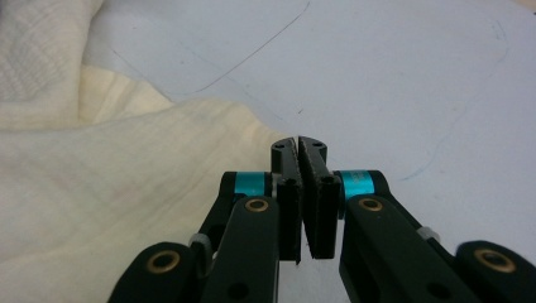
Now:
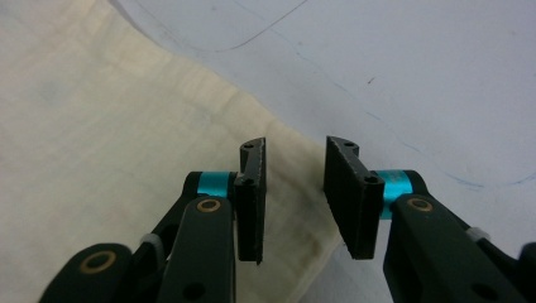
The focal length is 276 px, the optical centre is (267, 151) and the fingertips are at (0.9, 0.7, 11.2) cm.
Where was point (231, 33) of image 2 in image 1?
[196, 80]
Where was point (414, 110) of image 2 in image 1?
[332, 131]
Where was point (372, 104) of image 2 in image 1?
[301, 128]
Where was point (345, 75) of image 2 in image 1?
[282, 108]
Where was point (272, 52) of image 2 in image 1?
[227, 93]
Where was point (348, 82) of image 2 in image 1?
[283, 113]
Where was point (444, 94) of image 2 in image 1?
[354, 118]
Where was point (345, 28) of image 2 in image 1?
[281, 73]
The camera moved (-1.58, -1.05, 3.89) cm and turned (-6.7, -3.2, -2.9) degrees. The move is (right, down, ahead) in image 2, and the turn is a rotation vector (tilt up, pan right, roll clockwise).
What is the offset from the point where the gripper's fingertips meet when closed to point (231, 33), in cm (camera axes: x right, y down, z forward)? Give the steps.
Match in image 1: (196, 80)
Lens distortion: small
With the camera's turn undone = (196, 80) rotated by (6.7, 3.2, 2.9) degrees = (214, 42)
Shift in x = 214 - 231 = -17 px
Pixels from centre = 214 - 267 = -53 px
Depth = (focal length · move right - pixels from centre · move ahead) / shift = (276 · (-1.58) - (-53) · 3.89) / (-17) = (-436.08 - (-206.17)) / (-17) = -229.91 / (-17) = 13.5 cm
Right of the camera = (x - centre x) · depth / focal length = (231 - 267) · 13.5 / 276 = -1.8 cm
Down from the camera = (y - centre y) · depth / focal length = (33 - 151) · 13.5 / 276 = -5.8 cm
Offset = (right, down, depth) - fingertips = (-1.8, -5.8, 13.5) - (0.9, 0.7, 11.2) = (-2.7, -6.5, 2.3) cm
Between the fingers? no
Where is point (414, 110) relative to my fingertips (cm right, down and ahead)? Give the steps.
Match in image 1: (332, 131)
Lens distortion: small
With the camera's turn undone = (332, 131) rotated by (6.7, 3.2, 2.9) degrees = (351, 101)
Shift in x = 351 - 414 = -63 px
Pixels from centre = 351 - 267 = 84 px
Depth = (focal length · move right - pixels from centre · move ahead) / shift = (276 · (-1.58) - 84 · 3.89) / (-63) = (-436.08 - 326.76) / (-63) = -762.84 / (-63) = 12.1 cm
Right of the camera = (x - centre x) · depth / focal length = (414 - 267) · 12.1 / 276 = 6.4 cm
Down from the camera = (y - centre y) · depth / focal length = (110 - 151) · 12.1 / 276 = -1.8 cm
Offset = (right, down, depth) - fingertips = (6.4, -1.8, 12.1) - (0.9, 0.7, 11.2) = (5.5, -2.5, 0.9) cm
Between the fingers? no
